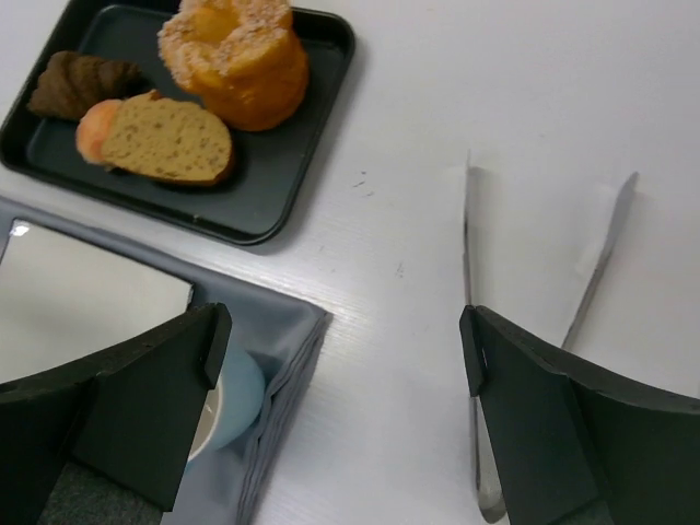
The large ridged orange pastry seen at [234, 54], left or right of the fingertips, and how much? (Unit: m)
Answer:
left by 0.096 meters
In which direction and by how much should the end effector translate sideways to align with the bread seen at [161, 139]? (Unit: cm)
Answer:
left by 17.6 centimeters
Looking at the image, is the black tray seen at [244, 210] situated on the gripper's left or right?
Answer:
left
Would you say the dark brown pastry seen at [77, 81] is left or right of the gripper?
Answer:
left
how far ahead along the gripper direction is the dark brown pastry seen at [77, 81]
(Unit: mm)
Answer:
319 millimeters
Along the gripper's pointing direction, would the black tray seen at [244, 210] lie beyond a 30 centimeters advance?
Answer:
no
